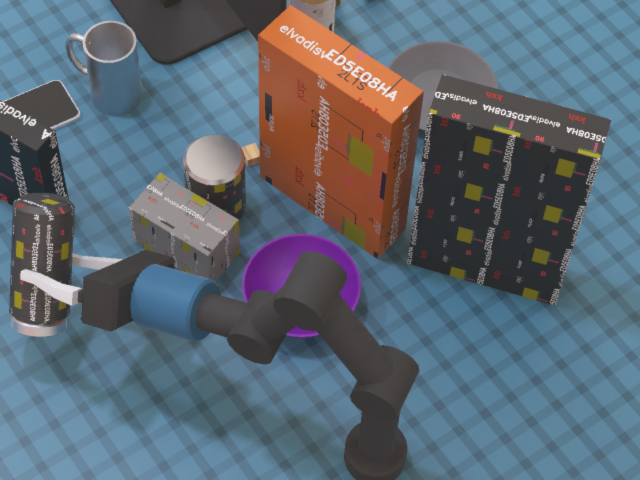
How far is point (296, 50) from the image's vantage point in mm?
1773

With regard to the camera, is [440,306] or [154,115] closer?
[440,306]

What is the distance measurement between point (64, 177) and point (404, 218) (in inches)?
16.43

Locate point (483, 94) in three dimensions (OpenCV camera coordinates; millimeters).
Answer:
(176, -156, 1712)

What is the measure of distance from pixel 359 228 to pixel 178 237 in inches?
8.78

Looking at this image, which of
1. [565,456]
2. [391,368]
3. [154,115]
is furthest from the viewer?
[154,115]

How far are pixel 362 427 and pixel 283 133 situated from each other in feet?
1.253

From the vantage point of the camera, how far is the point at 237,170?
74.80 inches

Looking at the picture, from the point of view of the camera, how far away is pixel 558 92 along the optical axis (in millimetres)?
2110

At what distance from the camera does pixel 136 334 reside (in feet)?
6.247

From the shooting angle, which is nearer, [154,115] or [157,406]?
[157,406]

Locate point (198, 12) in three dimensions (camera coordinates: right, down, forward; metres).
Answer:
(-0.164, -0.307, 2.152)

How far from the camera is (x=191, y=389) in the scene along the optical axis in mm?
1868

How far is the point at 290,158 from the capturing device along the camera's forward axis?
6.353 ft

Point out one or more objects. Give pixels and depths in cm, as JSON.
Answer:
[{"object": "can", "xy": [217, 172], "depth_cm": 189.7}, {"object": "box", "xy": [185, 228], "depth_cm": 189.3}]

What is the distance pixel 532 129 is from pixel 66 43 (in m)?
0.662

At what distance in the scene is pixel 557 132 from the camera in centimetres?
168.8

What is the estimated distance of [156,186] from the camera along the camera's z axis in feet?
6.309
